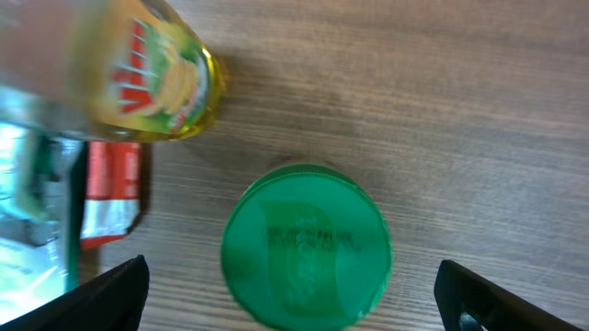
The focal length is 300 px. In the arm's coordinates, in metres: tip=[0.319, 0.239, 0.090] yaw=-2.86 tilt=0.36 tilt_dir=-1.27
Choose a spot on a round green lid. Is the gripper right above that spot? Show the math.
Round green lid: at (307, 246)
Going straight down, the gripper lands at: (291, 253)
Offset right in the picture ~ 0.006 m
Offset up in the picture ~ 0.002 m
Picture right, in the arm's axes = (cos(yaw), sin(yaw)) = (cos(-2.86), sin(-2.86)) = (-0.961, -0.278)
Picture up, in the arm's axes = (-sin(yaw), cos(yaw)) = (0.278, -0.961)
Move = offset right * picture right + offset up * picture up = 0.006 * (-0.961, -0.278) + 0.002 * (0.278, -0.961) = (-0.005, -0.004) m
New position = tip + move = (0.319, 0.239) + (-0.005, -0.004) = (0.314, 0.235) m
Distance to move = sqrt((-0.005)**2 + (-0.004)**2) = 0.006 m
Lined up (within 0.02 m)? 0.006 < 0.02, so yes
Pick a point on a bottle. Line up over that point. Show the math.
Bottle: at (111, 64)
Going straight down, the gripper lands at: (291, 253)
Offset right in the picture ~ -0.053 m
Offset up in the picture ~ 0.064 m
Picture right, in the arm's axes = (cos(yaw), sin(yaw)) = (cos(-2.86), sin(-2.86)) = (-0.961, -0.278)
Picture up, in the arm's axes = (-sin(yaw), cos(yaw)) = (0.278, -0.961)
Move = offset right * picture right + offset up * picture up = -0.053 * (-0.961, -0.278) + 0.064 * (0.278, -0.961) = (0.069, -0.047) m
New position = tip + move = (0.319, 0.239) + (0.069, -0.047) = (0.388, 0.192) m
Distance to move = sqrt(0.069**2 + (-0.047)**2) = 0.083 m
Already lined up (within 0.02 m)? 0.083 >= 0.02, so no
